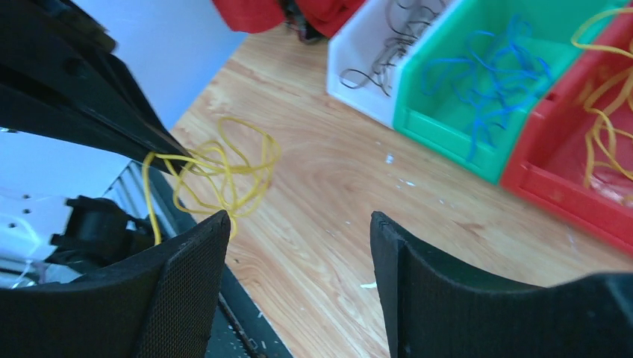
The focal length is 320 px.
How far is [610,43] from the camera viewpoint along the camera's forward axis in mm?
221

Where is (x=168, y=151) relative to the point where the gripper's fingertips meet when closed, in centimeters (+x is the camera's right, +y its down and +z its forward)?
(-7.7, -3.4, 3.4)

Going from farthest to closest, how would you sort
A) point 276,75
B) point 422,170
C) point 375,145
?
1. point 276,75
2. point 375,145
3. point 422,170

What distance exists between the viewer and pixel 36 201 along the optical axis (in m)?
0.353

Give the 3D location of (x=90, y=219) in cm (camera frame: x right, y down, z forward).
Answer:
(-27.0, 5.2, 38.5)

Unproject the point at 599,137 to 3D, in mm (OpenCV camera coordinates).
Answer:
(221, -31, 246)

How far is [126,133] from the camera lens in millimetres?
166

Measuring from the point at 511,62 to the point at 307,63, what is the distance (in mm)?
301

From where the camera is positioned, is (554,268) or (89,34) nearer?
(89,34)

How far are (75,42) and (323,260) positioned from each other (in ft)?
0.919

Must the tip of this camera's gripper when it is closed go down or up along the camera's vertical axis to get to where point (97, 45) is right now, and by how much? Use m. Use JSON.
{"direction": "up", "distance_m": 0.091}

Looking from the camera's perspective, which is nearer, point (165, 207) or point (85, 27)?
point (85, 27)

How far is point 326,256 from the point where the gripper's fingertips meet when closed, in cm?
21.2

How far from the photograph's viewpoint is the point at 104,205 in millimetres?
405

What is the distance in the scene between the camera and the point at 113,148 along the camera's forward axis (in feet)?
0.540

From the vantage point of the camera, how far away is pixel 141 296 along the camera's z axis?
0.235ft

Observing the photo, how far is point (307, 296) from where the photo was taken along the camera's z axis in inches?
13.34

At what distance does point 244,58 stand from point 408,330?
25.72 inches

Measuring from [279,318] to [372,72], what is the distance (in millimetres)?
317

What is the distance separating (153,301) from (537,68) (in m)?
0.385

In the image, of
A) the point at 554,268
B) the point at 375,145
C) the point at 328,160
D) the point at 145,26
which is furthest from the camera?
the point at 145,26

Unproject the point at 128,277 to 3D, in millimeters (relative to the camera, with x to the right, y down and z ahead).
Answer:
(-42, 23, 72)

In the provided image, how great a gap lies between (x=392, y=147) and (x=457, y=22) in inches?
5.47

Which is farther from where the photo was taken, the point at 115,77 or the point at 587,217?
the point at 587,217

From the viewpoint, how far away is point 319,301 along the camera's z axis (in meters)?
0.329

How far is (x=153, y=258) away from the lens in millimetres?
89

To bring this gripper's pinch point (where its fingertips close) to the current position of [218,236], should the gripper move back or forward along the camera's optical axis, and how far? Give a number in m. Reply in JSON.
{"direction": "back", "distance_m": 0.020}
